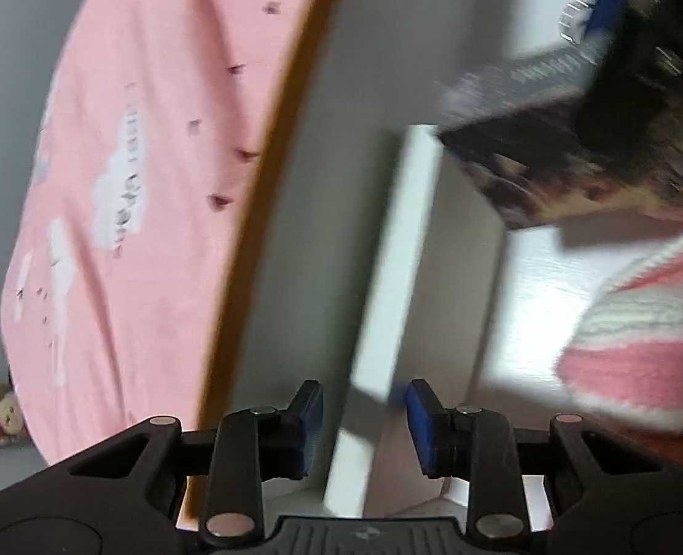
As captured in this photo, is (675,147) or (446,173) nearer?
(675,147)

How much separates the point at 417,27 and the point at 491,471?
176mm

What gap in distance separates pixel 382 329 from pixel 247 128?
180 mm

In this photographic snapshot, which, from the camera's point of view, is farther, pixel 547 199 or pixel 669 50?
pixel 547 199

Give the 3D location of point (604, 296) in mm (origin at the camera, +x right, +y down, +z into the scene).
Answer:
(90, 6, 139)

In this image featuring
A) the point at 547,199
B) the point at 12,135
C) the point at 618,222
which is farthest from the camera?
the point at 12,135

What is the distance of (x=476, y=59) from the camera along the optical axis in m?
0.215

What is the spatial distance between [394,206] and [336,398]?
80 mm

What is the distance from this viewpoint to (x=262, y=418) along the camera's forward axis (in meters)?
0.107

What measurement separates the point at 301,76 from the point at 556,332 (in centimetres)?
14.2

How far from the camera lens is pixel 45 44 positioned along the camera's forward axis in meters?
1.261

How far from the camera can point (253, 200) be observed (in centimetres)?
13.9

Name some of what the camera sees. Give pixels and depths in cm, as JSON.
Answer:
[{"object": "container", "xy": [290, 87], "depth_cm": 13.9}]

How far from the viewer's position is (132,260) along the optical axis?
1.288ft

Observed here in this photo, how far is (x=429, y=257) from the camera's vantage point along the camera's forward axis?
16.6 centimetres

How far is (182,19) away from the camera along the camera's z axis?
0.342 m

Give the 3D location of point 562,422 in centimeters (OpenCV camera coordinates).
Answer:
(4.9, 3.2, 9.0)

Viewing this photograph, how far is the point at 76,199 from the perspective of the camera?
1.484ft
